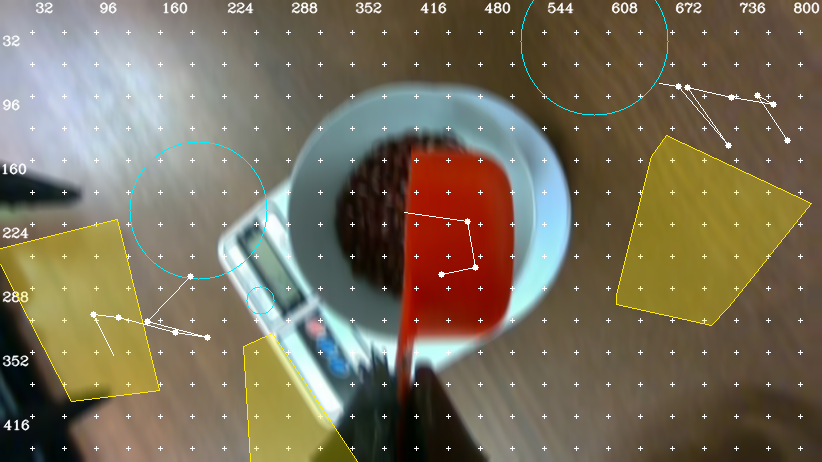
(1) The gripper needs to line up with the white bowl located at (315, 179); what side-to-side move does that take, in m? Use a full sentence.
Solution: Centering the tool tip on the white bowl located at (315, 179) calls for a sideways translation of 0.050 meters left.
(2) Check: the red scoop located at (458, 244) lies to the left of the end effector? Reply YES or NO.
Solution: NO.
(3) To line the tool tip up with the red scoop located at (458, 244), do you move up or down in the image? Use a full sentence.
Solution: For the fingers to point right at the red scoop located at (458, 244), the wrist-cam view says move up.
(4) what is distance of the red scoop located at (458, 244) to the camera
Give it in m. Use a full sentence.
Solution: In camera coordinates, the red scoop located at (458, 244) has a depth of 0.099 meters.
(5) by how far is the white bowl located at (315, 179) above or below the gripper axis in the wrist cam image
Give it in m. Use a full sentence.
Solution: In the wrist view, the vertical jog that puts the tool tip in line with the white bowl located at (315, 179) is 0.003 meters up.
